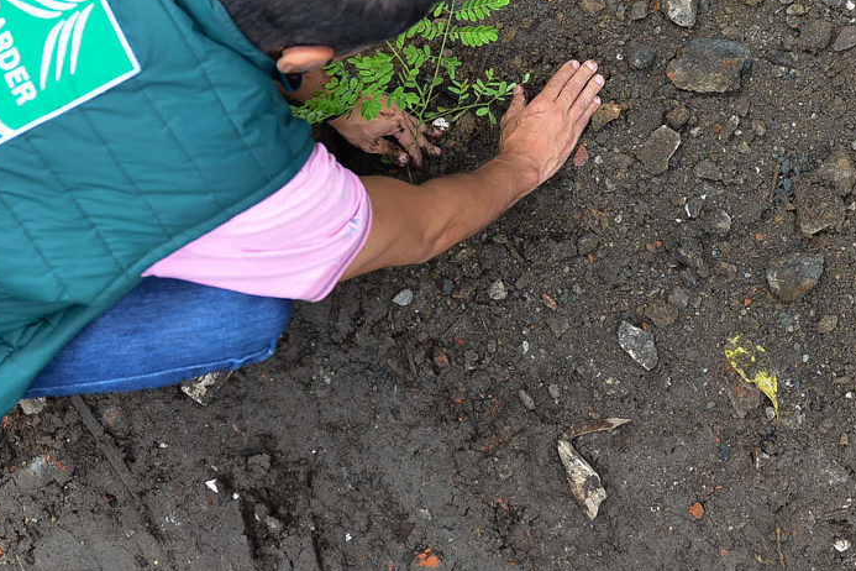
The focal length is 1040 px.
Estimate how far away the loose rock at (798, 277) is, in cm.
294.9
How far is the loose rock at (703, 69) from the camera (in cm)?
302.3
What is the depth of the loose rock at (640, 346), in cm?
299.4
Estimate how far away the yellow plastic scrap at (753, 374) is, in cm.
296.5
